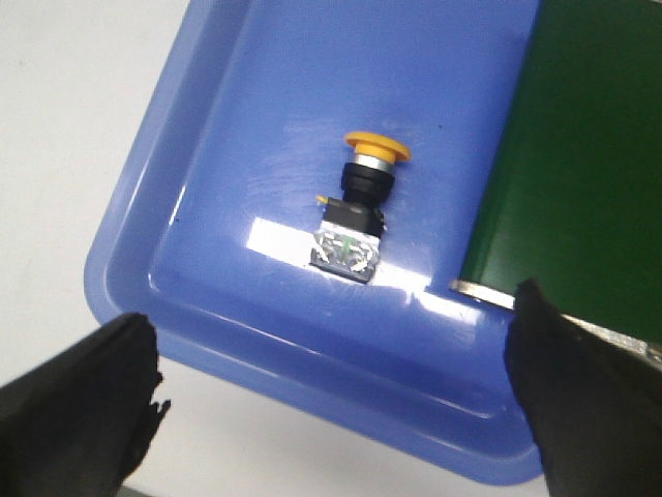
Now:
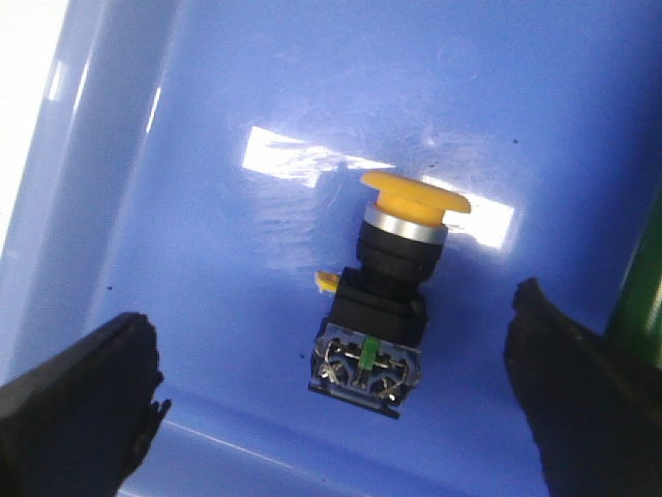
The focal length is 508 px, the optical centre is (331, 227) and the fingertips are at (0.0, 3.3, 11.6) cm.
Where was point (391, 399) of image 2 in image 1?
[362, 271]
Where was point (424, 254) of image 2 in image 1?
[383, 178]
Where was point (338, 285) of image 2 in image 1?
[329, 199]
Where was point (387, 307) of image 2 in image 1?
[359, 210]
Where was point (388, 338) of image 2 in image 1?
[360, 229]
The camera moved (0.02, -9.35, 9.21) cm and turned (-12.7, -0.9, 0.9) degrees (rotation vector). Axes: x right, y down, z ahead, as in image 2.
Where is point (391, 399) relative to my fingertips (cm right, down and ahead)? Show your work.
In image 1: (362, 271)
Lens distortion: small
With the camera's turn undone = (362, 271) rotated by (12.7, 0.9, -0.9) degrees = (370, 157)
Disparity in y = 157 - 399 = -242 px
Pixels from centre = 157 - 227 = -70 px
Depth = (focal length * move down - pixels from centre * move ahead) / disparity = (508 * (-9.35) - (-70) * 9.21) / (-242) = (-4749.8 - (-644.7)) / (-242) = -4105.1 / (-242) = 17.0 cm
Right of the camera = (x - centre x) * depth / focal length = (391 - 331) * 17.0 / 508 = 2.0 cm
Down from the camera = (y - centre y) * depth / focal length = (399 - 227) * 17.0 / 508 = 5.8 cm
Offset = (right, down, depth) - fingertips = (2.0, 5.8, 17.0) - (0.0, 3.3, 11.6) = (2.0, 2.5, 5.4) cm
Between the fingers? no
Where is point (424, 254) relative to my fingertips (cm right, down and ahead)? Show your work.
In image 1: (383, 178)
Lens distortion: small
With the camera's turn undone = (383, 178) rotated by (12.7, 0.9, -0.9) degrees = (392, 59)
Disparity in y = 59 - 254 = -195 px
Pixels from centre = 59 - 227 = -168 px
Depth = (focal length * move down - pixels from centre * move ahead) / disparity = (508 * (-9.35) - (-168) * 9.21) / (-195) = (-4749.8 - (-1547.28)) / (-195) = -3202.52 / (-195) = 16.4 cm
Right of the camera = (x - centre x) * depth / focal length = (424 - 331) * 16.4 / 508 = 3.0 cm
Down from the camera = (y - centre y) * depth / focal length = (254 - 227) * 16.4 / 508 = 0.9 cm
Offset = (right, down, depth) - fingertips = (3.0, 0.9, 16.4) - (0.0, 3.3, 11.6) = (3.0, -2.4, 4.8) cm
Between the fingers? no
